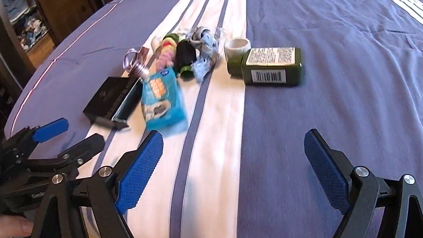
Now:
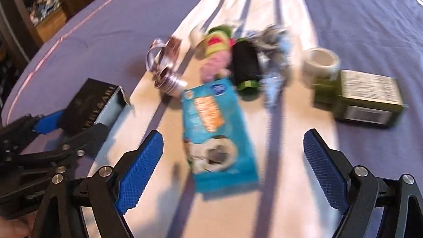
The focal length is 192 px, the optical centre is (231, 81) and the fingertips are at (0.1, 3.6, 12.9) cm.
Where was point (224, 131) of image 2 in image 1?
[165, 96]
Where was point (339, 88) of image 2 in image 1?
[243, 60]
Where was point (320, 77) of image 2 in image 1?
[234, 56]
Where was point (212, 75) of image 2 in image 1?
[162, 66]
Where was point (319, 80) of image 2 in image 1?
[232, 58]
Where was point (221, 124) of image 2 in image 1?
[164, 93]
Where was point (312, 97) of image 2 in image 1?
[228, 71]
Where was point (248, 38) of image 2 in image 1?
[187, 39]
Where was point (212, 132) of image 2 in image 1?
[158, 98]
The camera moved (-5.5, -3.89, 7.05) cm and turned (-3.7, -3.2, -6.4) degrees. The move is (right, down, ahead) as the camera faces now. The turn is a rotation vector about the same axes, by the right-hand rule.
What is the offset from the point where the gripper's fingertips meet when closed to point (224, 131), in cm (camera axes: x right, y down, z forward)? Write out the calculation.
Match in image 1: (165, 96)
Lens distortion: small
Without the rotation = (165, 96) rotated by (3.7, 3.2, 6.4) degrees = (176, 77)
Parallax in y = 77 - 131 = -54 px
Pixels from centre = 77 - 81 = -4 px
Depth = (focal length × move down - pixels from centre × move ahead) / parallax = (192 × (-3.89) - (-4) × 7.05) / (-54) = (-746.88 - (-28.2)) / (-54) = -718.68 / (-54) = 13.3 cm
Right of the camera = (x - centre x) × depth / focal length = (224 - 231) × 13.3 / 192 = -0.5 cm
Down from the camera = (y - centre y) × depth / focal length = (131 - 81) × 13.3 / 192 = 3.5 cm
From the fingertips = (right, down, depth) - fingertips = (-0.5, 3.5, 13.3) - (0.1, 3.6, 12.9) = (-0.6, -0.1, 0.4) cm
Between the fingers? yes
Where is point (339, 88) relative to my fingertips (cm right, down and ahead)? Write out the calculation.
Match in image 1: (243, 60)
Lens distortion: too large to triangulate
Depth by eye ≈ 12.9 cm
Right of the camera ≈ 8.2 cm
Down from the camera ≈ 0.5 cm
From the fingertips = (right, down, depth) - fingertips = (8.2, 0.5, 12.9) - (0.1, 3.6, 12.9) = (8.1, -3.1, 0.0) cm
Between the fingers? no
